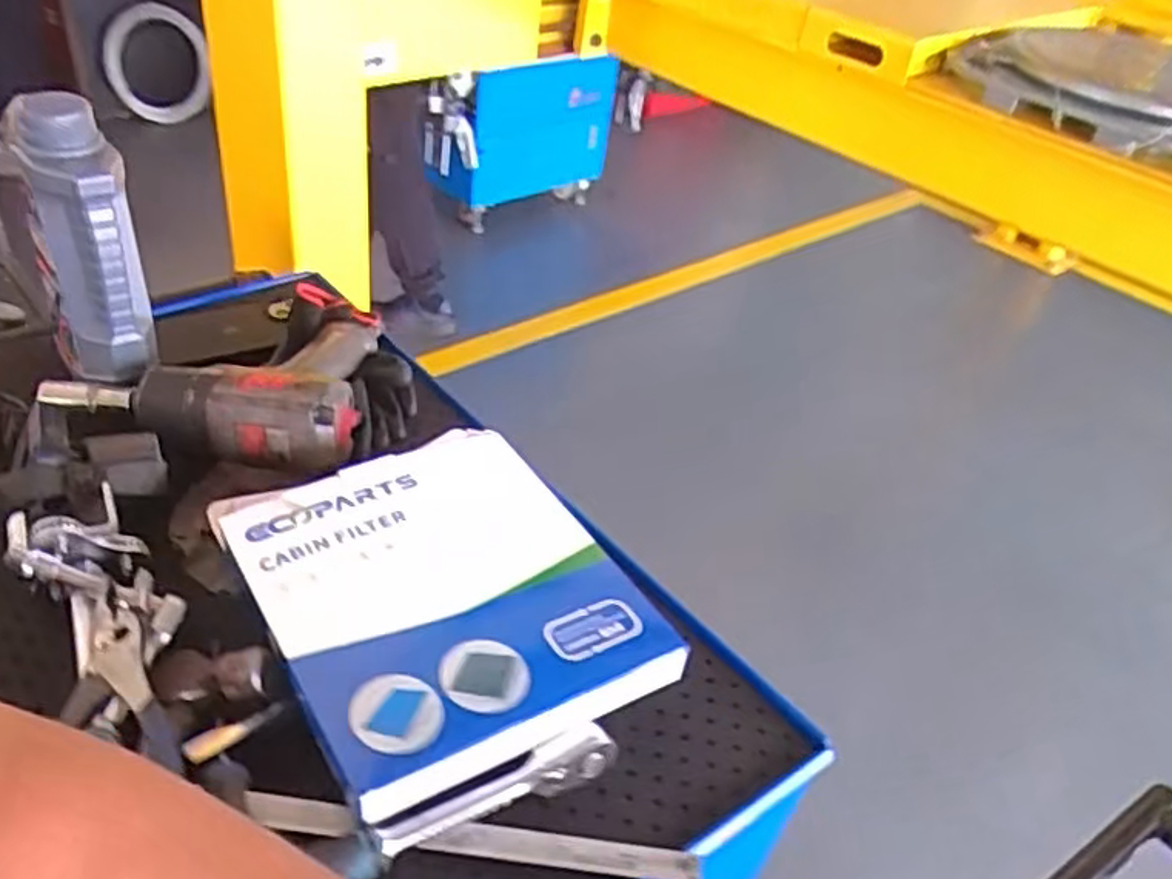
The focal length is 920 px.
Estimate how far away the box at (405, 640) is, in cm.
57.2
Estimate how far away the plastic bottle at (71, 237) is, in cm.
69.0
